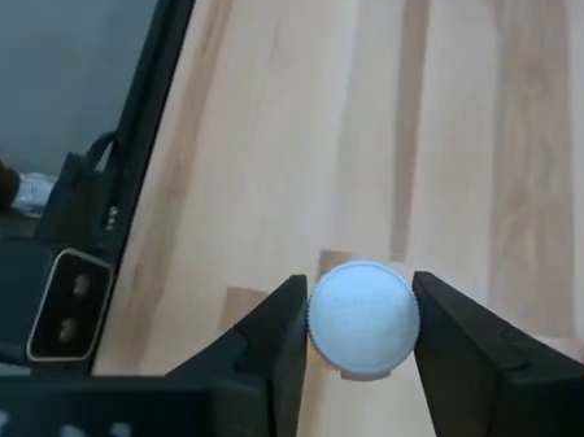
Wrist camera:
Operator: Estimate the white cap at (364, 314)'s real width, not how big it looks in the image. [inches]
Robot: 1.0 inches
